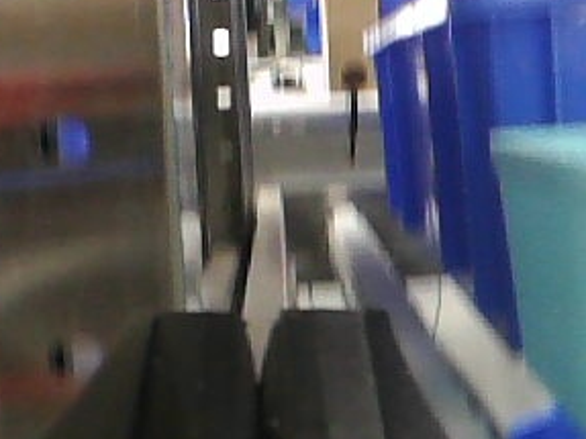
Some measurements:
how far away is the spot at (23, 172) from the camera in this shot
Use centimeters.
It's about 22.3 centimeters away.
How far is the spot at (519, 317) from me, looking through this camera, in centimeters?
47.0 centimeters, roughly.
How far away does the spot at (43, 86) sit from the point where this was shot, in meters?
Maybe 0.218 meters.
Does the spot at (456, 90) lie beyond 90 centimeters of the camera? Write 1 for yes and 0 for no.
0
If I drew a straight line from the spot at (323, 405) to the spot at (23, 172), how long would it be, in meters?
My estimate is 0.145 meters.
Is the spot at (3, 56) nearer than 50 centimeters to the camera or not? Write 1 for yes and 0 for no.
1
